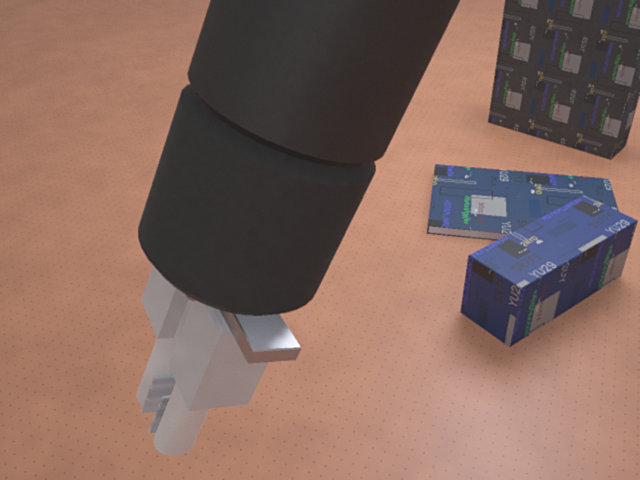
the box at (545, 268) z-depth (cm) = 63.0
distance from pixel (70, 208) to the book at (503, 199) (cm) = 54.3
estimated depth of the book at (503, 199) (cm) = 84.7
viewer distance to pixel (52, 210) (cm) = 85.9
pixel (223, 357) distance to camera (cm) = 22.7
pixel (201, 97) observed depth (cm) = 19.2
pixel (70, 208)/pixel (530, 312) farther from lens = pixel (70, 208)
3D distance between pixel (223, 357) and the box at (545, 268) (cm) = 46.9
